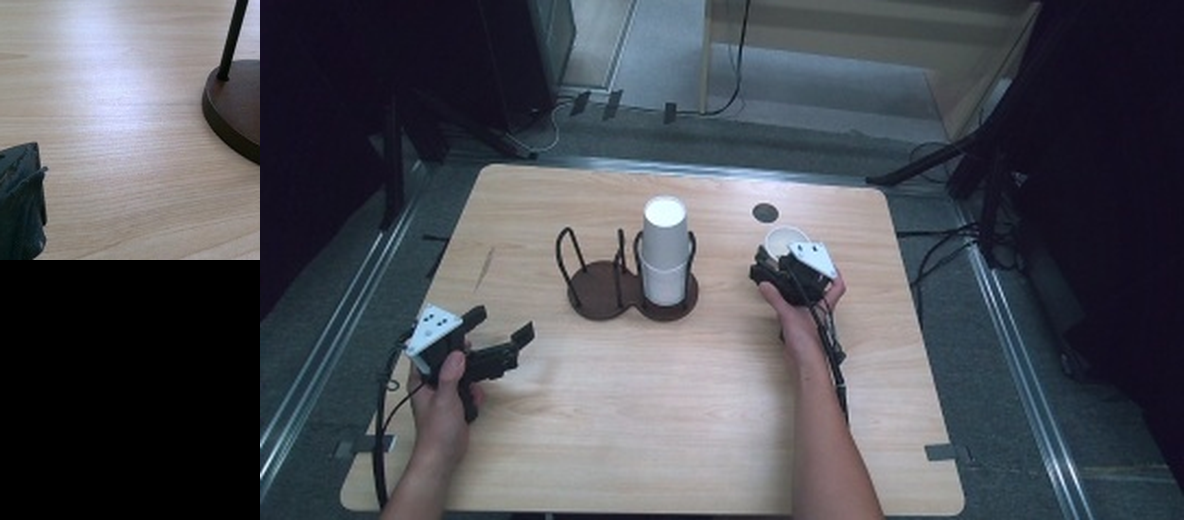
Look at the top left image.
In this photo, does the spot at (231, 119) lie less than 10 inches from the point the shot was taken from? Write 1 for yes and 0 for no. 1
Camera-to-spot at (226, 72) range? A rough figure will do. Roughly 9 inches.
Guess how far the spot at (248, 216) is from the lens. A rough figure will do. Somewhere near 6 inches.
